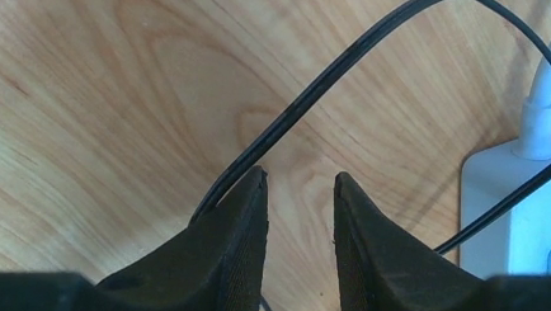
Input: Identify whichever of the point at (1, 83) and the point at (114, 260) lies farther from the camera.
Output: The point at (114, 260)
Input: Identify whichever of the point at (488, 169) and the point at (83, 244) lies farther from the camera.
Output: The point at (488, 169)
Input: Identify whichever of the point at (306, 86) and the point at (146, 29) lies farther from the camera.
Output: The point at (306, 86)
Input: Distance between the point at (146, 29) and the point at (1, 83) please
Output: 3.3 centimeters
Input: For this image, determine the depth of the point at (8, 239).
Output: 13.5 centimeters
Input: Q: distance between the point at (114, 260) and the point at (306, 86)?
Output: 6.9 centimeters
